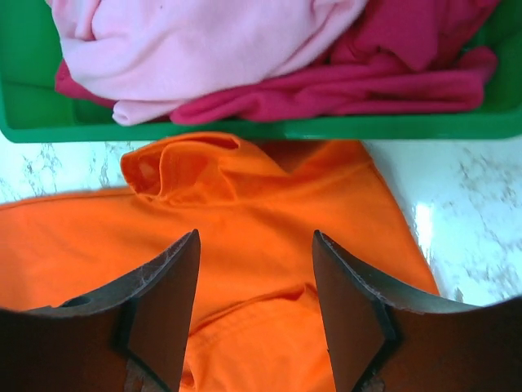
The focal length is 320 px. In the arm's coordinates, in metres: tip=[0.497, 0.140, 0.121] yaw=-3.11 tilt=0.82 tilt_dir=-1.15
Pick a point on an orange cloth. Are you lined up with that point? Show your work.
Orange cloth: at (256, 202)
Spot straight below the gripper: (304, 210)
Gap right in the picture ≈ -0.038 m
Gap up in the picture ≈ 0.004 m
Picture right, in the arm's axes = (cos(yaw), sin(yaw)) = (cos(-3.11), sin(-3.11)) = (-1.000, -0.032)
Picture up, in the arm's axes = (-sin(yaw), cos(yaw)) = (0.032, -1.000)
Move = gap right * picture right + gap up * picture up = -0.038 * (-1.000, -0.032) + 0.004 * (0.032, -1.000) = (0.038, -0.003) m
Goal = tip + move = (0.497, 0.140) + (0.038, -0.003) = (0.535, 0.137) m
Length of the move = sqrt(0.038^2 + (-0.003)^2) = 0.038 m
Lined up (within 0.02 m)? 0.038 >= 0.02, so no
